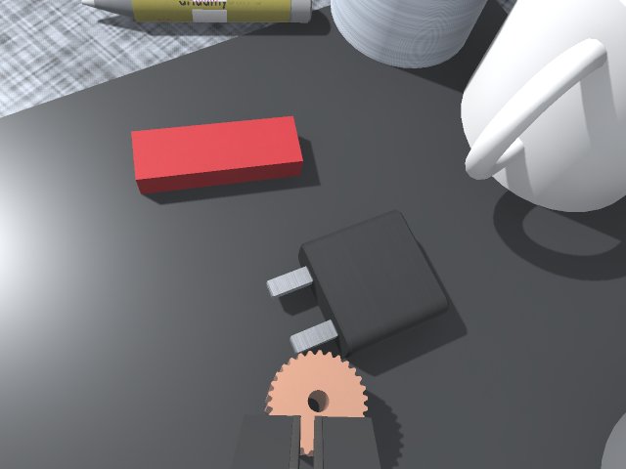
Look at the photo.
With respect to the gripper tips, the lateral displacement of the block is 4 centimeters to the left.
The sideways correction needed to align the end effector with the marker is 5 centimeters to the left.
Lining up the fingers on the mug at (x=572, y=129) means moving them 9 centimeters to the right and 8 centimeters up.
